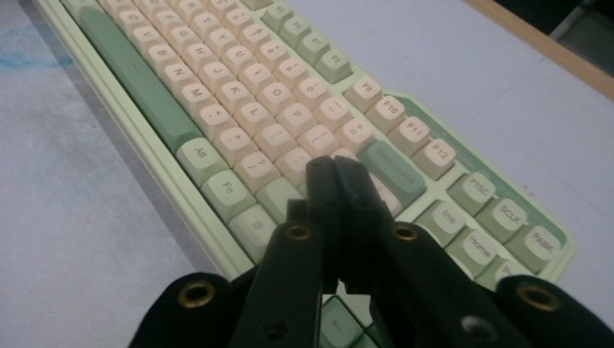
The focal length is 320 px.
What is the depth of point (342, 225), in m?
0.08
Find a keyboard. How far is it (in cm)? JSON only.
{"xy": [238, 97], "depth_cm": 17.5}
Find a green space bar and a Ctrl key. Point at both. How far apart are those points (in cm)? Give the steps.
Green space bar: pixel (175, 128), depth ≈ 16.0 cm
Ctrl key: pixel (342, 329), depth ≈ 12.4 cm
Offset across the image ≈ 11.7 cm
Depth offset = 16.0 - 12.4 = 3.6 cm
Straight-line distance = √(offset across the image² + depth offset²) = √(11.7² + 3.6²) = 12.2 cm
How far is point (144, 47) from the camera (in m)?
0.19
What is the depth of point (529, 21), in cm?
135.5
